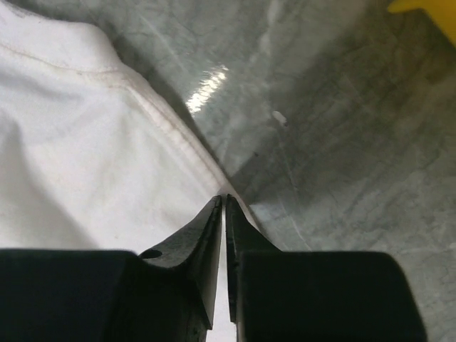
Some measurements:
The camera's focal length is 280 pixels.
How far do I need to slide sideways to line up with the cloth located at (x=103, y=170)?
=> left by 7.0 centimeters
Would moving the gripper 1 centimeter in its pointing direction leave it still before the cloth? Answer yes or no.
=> yes
